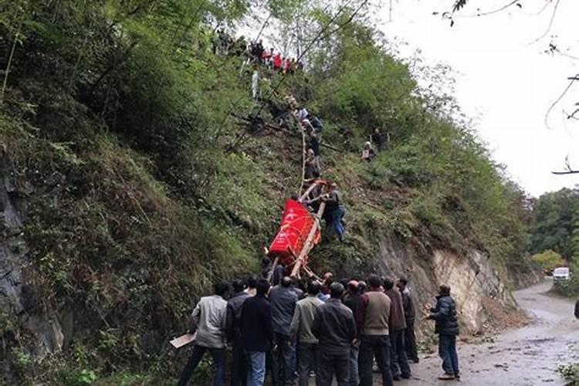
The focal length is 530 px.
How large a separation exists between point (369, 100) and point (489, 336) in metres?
10.2

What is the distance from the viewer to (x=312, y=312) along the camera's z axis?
745cm

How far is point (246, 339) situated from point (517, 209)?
1594 inches

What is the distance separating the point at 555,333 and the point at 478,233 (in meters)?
5.03

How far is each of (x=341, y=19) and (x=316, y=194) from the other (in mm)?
6613

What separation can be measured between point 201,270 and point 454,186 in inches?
570

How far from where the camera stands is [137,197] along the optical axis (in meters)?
8.51

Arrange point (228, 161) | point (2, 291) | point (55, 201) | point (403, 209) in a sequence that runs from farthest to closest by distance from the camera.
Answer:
point (403, 209), point (228, 161), point (55, 201), point (2, 291)

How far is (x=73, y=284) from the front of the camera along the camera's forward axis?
700cm

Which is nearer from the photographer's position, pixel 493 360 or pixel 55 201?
pixel 55 201

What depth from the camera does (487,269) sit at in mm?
21062

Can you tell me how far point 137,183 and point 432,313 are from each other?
5530 mm

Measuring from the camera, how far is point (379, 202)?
17.1m

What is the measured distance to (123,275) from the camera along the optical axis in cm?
769

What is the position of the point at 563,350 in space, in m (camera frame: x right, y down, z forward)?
(6.68, 3.85, 12.86)

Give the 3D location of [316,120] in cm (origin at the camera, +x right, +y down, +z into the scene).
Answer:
(99, -264, 1908)

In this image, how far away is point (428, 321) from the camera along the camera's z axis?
14422 mm

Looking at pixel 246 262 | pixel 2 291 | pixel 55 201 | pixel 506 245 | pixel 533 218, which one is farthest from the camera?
pixel 533 218

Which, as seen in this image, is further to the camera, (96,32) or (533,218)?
(533,218)

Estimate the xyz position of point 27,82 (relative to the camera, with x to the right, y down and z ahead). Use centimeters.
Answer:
(-390, -165, 785)

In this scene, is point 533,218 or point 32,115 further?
point 533,218

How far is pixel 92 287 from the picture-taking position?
7102mm

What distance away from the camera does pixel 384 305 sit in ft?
25.5
